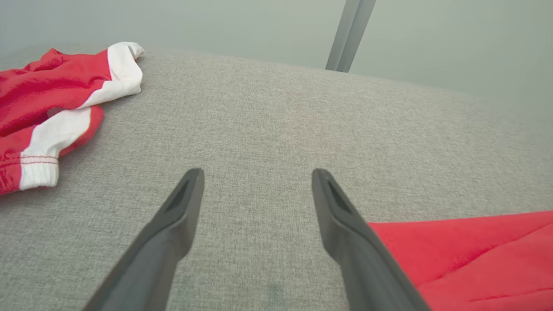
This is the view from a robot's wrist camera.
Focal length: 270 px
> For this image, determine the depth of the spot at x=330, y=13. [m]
~0.631 m
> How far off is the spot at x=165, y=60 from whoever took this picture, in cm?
~30.2 cm
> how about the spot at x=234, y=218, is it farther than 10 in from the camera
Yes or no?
No
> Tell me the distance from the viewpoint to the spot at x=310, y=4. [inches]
~24.0 in
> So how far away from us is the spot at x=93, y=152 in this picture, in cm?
~18.1 cm
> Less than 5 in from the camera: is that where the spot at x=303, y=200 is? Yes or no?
No
